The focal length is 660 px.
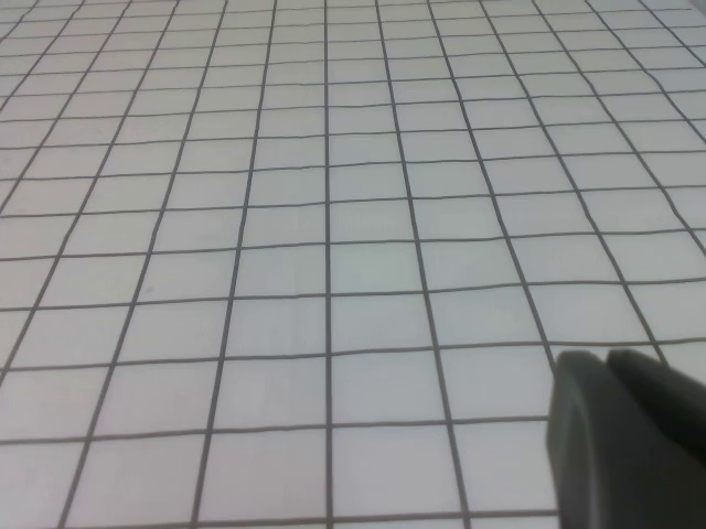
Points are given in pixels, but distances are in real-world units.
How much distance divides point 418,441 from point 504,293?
9.4 cm

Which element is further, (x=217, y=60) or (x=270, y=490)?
(x=217, y=60)

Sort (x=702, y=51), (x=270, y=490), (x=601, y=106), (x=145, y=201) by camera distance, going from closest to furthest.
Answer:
(x=270, y=490) < (x=145, y=201) < (x=601, y=106) < (x=702, y=51)

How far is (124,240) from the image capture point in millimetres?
363

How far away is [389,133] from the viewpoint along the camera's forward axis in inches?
17.14

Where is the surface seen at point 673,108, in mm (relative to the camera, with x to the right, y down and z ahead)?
(217, -108, 443)

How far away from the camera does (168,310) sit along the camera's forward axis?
32.0cm

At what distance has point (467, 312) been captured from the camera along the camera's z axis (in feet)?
1.016

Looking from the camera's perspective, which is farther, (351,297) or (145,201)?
(145,201)

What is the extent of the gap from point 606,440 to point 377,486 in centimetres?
17.1

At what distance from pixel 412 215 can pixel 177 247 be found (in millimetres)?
128

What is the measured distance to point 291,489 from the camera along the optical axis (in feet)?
0.804

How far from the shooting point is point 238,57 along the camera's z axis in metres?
0.535

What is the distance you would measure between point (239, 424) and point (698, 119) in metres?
0.352

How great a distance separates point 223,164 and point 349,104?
10.7cm

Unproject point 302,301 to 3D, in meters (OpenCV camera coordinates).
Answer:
(-0.020, 0.014, 0.320)

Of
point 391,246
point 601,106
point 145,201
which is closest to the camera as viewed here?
point 391,246

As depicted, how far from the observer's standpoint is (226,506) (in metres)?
0.242

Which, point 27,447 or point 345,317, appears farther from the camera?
point 345,317

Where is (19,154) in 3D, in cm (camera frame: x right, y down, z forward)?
(-21.1, -7.6, 43.7)

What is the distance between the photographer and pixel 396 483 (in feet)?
0.804

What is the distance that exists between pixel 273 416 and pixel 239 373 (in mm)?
28

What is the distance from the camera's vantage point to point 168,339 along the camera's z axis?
12.01 inches
